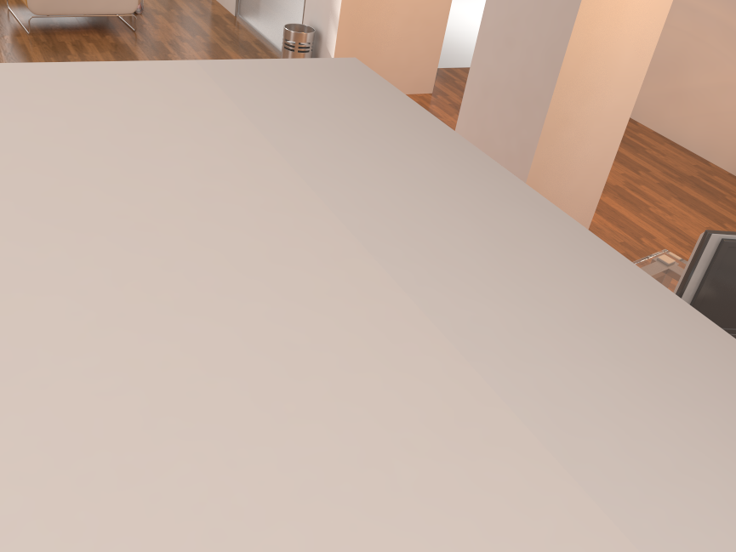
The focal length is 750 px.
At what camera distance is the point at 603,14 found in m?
3.74

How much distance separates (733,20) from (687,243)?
211 cm

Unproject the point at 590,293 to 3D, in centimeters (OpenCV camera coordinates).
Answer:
(8, 1, 29)

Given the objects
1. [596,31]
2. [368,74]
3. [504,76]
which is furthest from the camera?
[504,76]

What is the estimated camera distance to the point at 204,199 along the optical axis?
0.30 metres

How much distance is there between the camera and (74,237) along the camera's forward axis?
0.86 ft

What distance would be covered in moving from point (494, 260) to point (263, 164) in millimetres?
112

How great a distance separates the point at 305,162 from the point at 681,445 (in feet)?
0.65

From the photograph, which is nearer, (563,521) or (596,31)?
(563,521)

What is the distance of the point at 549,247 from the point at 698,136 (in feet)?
21.4

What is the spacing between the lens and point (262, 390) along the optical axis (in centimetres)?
21

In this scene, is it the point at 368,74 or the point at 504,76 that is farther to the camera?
the point at 504,76

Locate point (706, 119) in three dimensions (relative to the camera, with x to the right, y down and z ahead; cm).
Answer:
(271, -125, 611)

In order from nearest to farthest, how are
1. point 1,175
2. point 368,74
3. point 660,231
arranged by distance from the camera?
point 1,175
point 368,74
point 660,231

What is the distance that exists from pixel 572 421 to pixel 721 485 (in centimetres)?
4

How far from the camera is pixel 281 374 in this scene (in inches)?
8.7

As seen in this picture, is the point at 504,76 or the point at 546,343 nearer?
the point at 546,343

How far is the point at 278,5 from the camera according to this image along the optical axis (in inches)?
261

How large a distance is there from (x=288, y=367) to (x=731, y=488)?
129 millimetres

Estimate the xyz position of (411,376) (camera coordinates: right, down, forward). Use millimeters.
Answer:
(13, 30, 229)

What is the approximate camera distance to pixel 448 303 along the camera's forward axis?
27cm

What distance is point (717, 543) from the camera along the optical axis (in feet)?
0.64

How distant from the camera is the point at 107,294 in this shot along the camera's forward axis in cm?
24
